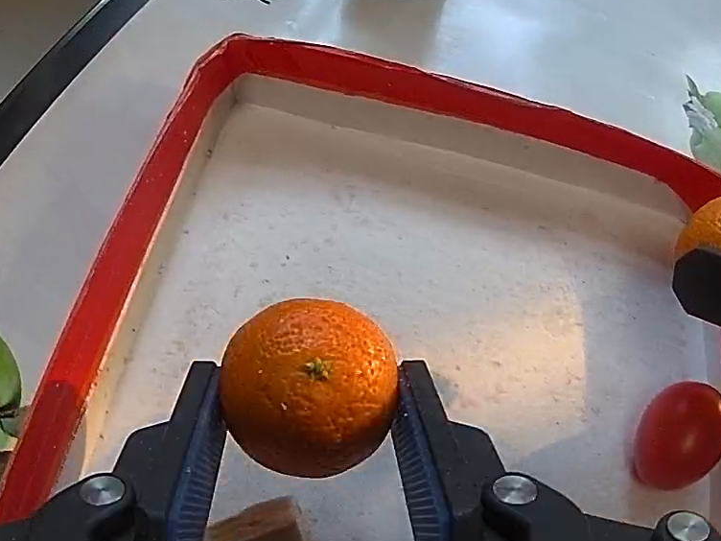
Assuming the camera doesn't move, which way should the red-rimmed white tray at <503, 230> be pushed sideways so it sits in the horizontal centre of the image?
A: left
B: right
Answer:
A
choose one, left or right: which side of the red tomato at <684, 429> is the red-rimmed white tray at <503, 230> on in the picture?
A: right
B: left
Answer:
B
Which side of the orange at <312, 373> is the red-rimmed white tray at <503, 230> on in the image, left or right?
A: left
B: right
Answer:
B
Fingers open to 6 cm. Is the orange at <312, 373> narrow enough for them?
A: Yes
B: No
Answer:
A
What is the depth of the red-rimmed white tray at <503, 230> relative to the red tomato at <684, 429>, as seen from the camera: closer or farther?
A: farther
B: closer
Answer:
A
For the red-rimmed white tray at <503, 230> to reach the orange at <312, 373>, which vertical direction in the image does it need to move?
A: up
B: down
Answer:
B
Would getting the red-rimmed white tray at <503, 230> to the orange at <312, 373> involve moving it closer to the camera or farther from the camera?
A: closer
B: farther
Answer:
A
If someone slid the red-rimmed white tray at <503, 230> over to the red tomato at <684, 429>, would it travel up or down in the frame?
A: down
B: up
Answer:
A
